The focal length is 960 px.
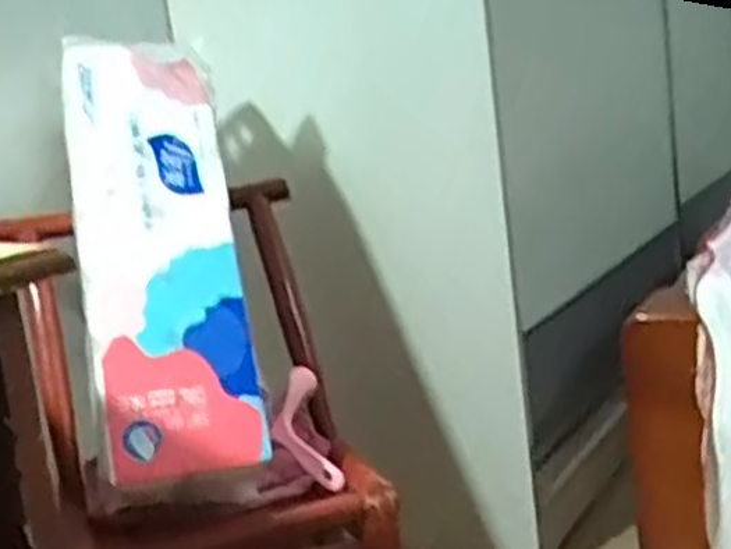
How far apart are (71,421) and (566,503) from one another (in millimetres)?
719

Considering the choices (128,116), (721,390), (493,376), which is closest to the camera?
(721,390)

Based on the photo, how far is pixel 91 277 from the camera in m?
1.090

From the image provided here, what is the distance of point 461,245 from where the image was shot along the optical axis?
4.181ft

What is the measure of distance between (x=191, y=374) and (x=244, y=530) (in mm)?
217

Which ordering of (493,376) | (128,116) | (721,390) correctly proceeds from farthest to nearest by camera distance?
(493,376)
(128,116)
(721,390)

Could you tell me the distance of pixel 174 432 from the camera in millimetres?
1037

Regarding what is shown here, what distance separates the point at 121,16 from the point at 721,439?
100.2cm

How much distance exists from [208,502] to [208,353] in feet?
0.648

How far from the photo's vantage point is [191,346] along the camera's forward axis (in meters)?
1.076

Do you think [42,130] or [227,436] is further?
[42,130]

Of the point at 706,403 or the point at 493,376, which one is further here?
the point at 493,376

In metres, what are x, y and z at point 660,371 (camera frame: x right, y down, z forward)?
(0.332, 0.109, 1.076)

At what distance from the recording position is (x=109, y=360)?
105.0 cm

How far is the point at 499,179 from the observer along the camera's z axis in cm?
120.9

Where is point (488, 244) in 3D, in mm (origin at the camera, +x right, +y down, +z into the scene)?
(156, -38, 1217)

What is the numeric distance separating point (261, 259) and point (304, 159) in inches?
10.60

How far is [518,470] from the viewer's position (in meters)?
1.448

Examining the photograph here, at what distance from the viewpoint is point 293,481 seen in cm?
114.4

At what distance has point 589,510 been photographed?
4.676 ft

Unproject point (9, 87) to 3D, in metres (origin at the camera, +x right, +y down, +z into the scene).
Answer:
(-0.436, -0.229, 1.179)

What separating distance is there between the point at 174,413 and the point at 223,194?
26.2 centimetres

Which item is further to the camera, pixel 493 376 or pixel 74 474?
pixel 493 376
